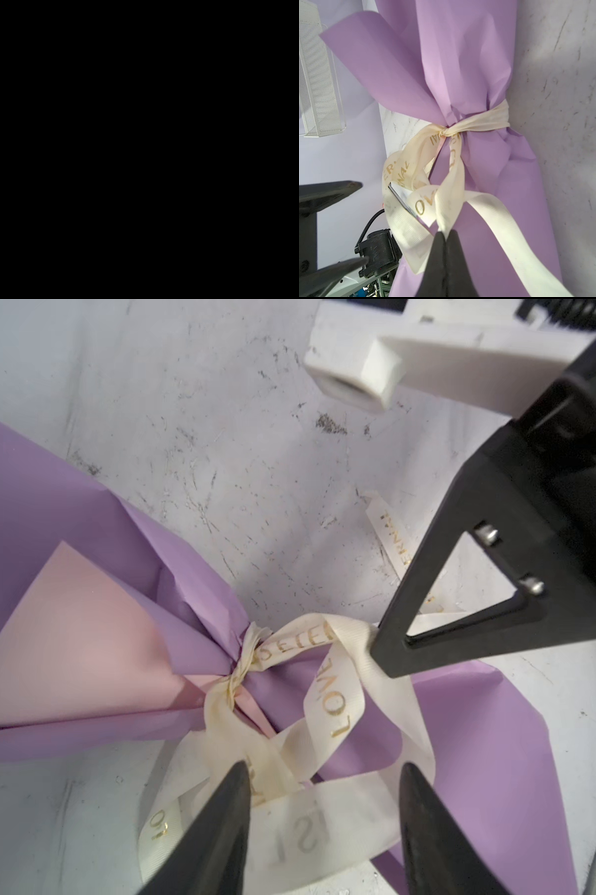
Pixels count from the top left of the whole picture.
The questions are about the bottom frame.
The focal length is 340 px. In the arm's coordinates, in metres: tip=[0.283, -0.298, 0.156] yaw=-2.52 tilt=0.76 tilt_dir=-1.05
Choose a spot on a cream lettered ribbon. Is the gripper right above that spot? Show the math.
Cream lettered ribbon: pixel (340, 692)
Going straight down, the gripper lands at: (316, 764)
Gap right in the image ~ 0.009 m
Gap up in the image ~ 0.025 m
Image right, in the arm's axes = (cos(yaw), sin(yaw)) = (cos(-2.52), sin(-2.52)) = (-0.813, -0.582)
Image up, in the arm's axes = (-sin(yaw), cos(yaw)) = (0.582, -0.813)
Move = gap right * image right + gap up * image up = 0.009 * (-0.813, -0.582) + 0.025 * (0.582, -0.813) = (0.007, -0.026) m
Goal = tip + move = (0.283, -0.298) + (0.007, -0.026) = (0.290, -0.324) m
Length of the move = sqrt(0.007**2 + (-0.026)**2) = 0.027 m
Lined up (within 0.02 m)? 0.027 >= 0.02, so no
